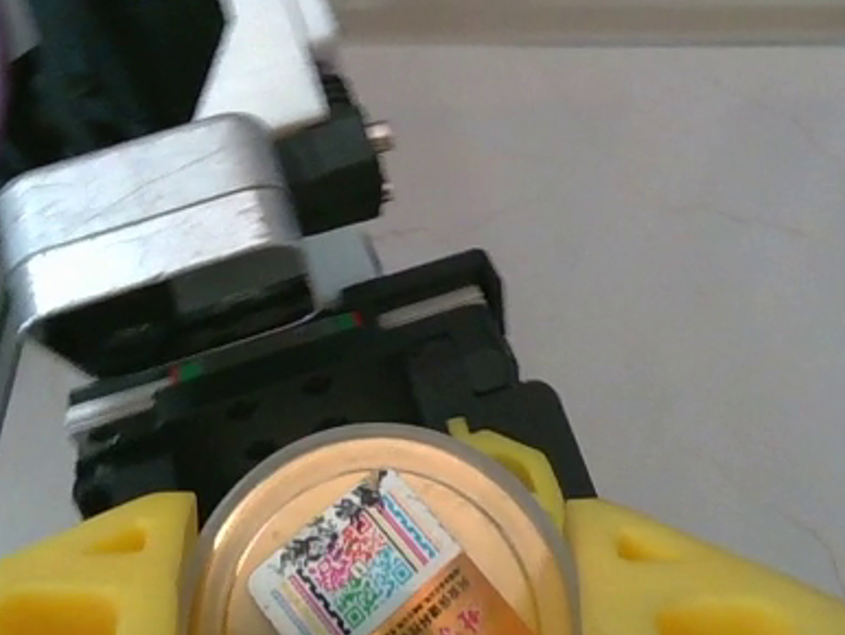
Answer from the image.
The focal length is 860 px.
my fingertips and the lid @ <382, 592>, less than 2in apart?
yes
